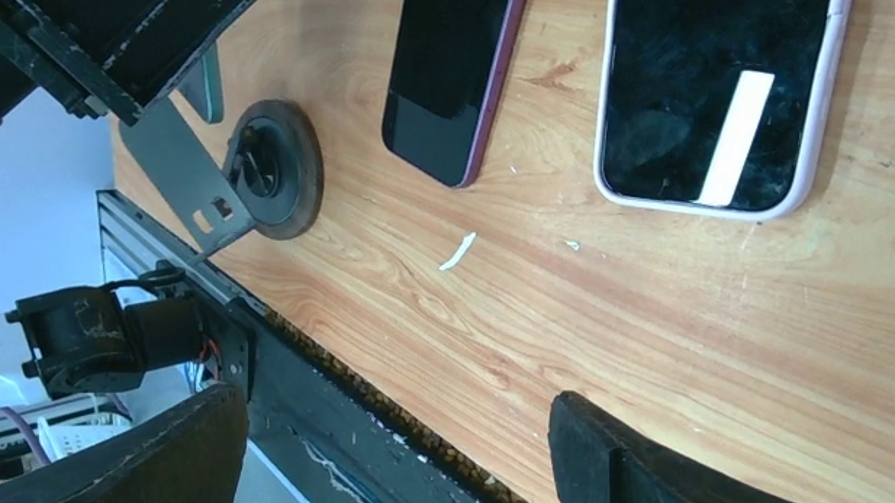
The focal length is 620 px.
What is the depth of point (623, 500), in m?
0.094
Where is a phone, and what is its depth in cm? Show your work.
Location: (723, 42)
Opposite edges: (603, 80), (828, 101)
Apparent size = sqrt((828 - 603)^2 + (101 - 80)^2) = 226 px
True size: about 7.5 cm
Distance from the camera = focal length * true size / apparent size = 620 * 7.5 / 226 = 20.6 cm
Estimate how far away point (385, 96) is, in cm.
34.3
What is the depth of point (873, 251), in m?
0.190
